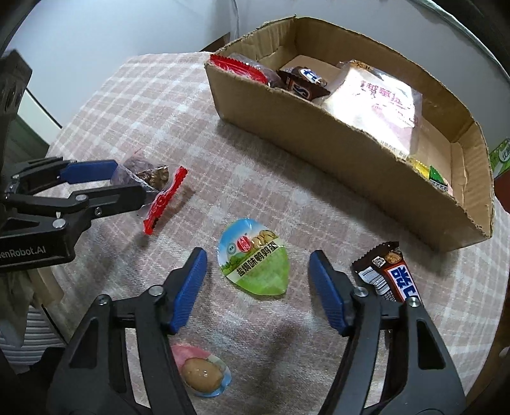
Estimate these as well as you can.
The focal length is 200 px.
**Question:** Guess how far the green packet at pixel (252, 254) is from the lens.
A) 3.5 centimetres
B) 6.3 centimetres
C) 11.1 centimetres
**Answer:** C)

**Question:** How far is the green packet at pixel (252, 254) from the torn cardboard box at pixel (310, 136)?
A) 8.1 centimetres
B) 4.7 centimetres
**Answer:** A)

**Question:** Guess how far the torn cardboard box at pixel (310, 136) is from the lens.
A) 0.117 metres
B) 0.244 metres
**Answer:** A)

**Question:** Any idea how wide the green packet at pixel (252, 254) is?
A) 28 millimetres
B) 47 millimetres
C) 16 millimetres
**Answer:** B)

